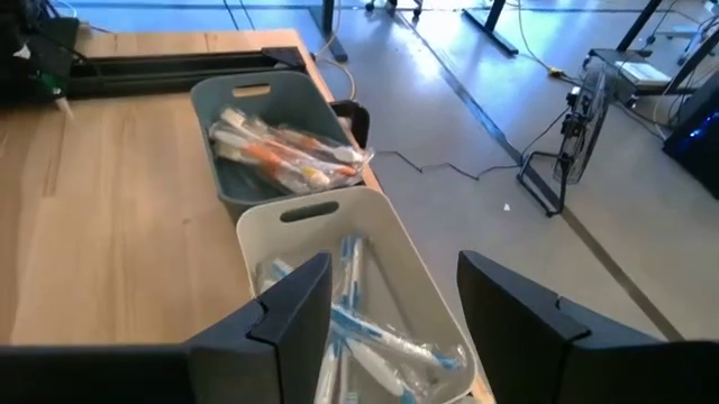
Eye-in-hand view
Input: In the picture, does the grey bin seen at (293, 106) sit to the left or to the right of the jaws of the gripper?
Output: left
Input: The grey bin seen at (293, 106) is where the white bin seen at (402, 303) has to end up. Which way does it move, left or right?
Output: left
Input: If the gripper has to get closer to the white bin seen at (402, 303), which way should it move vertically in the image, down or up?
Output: down
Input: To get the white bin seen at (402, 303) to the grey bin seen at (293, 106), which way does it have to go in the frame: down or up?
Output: up
